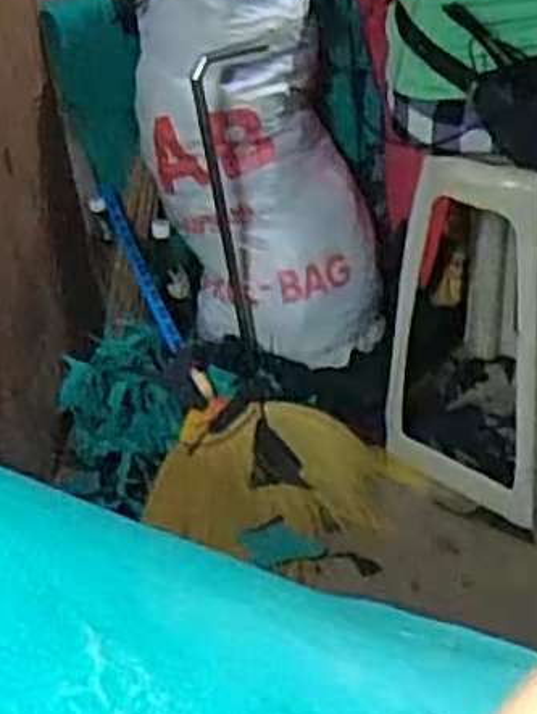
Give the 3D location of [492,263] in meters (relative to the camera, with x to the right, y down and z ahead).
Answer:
(0.384, -0.161, 1.775)

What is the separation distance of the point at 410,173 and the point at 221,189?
345 millimetres

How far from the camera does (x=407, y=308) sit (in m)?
1.551

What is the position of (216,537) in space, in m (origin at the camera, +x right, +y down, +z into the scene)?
(-0.076, 0.269, 1.611)

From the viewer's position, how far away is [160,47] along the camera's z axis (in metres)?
1.750

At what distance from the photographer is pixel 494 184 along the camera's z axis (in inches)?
53.37

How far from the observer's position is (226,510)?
1633 millimetres

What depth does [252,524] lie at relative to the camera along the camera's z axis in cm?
162.3

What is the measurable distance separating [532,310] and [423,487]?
1.081ft

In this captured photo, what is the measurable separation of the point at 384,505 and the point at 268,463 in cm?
19.2

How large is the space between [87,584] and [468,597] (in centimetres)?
104.3

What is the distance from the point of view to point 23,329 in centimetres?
173.5

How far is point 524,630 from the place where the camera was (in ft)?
4.963

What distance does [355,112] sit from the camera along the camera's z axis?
1.902 m

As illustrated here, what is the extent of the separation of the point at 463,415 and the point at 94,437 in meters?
0.622

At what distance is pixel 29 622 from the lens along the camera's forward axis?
586mm

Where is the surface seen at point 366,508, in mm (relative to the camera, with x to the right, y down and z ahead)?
(151, 229, 1619)

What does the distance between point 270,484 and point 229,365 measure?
25.5cm
